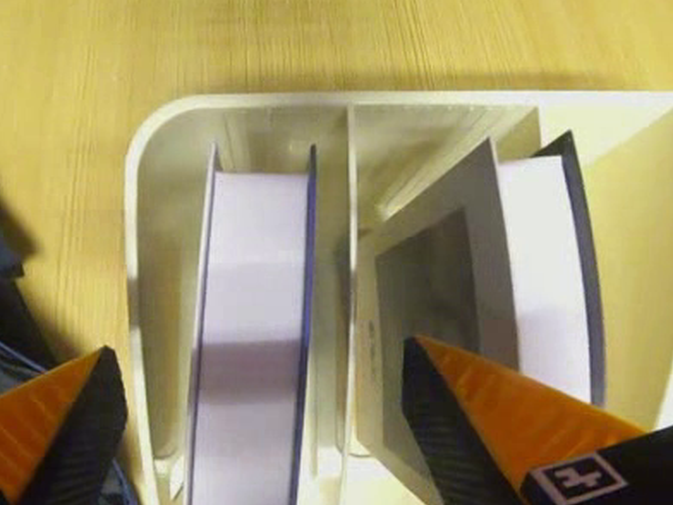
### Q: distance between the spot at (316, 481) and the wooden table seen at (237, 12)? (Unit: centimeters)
It's about 40.8cm.

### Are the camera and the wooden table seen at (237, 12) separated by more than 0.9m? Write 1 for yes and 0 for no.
0

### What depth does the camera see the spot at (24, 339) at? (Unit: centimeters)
Its depth is about 31.0cm.

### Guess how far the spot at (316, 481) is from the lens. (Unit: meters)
Somewhere near 0.370m.

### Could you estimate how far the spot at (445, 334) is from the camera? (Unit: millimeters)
Around 212mm.

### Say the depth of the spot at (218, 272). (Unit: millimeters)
Close to 150mm.

